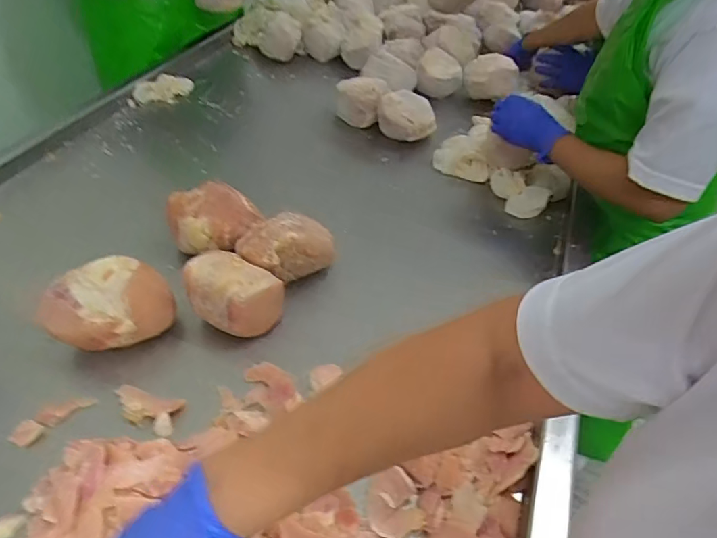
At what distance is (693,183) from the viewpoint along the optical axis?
2.188ft

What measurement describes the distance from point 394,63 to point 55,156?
0.803 meters

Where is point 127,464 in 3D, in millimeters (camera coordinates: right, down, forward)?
(-247, 209, 529)

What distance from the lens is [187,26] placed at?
1.379m

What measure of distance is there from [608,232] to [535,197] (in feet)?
0.457

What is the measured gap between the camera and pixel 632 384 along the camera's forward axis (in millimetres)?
264

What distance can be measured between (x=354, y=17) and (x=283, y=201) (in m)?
0.847

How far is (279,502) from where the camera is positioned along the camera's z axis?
0.970ft

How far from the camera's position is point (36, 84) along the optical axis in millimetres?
1317

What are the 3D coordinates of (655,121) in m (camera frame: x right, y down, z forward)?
(0.377, -0.188, 0.629)

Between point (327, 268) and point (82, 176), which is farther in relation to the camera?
point (82, 176)

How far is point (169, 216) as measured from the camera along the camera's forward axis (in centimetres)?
78.5

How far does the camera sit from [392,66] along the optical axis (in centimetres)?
126.4

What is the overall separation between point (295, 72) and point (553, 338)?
4.354 ft

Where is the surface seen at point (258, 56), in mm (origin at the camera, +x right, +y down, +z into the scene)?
(-300, -637, 1482)

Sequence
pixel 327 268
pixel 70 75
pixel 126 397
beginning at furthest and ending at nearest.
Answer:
pixel 70 75 → pixel 327 268 → pixel 126 397

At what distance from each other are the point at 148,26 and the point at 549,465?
4.497 ft

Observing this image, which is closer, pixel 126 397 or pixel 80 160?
pixel 126 397

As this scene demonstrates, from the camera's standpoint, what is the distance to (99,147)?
1.043 m

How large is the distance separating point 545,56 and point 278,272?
0.867 m

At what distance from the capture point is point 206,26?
4.533ft

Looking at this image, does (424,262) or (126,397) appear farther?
(424,262)

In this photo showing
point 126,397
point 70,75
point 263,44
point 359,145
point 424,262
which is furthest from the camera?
point 263,44
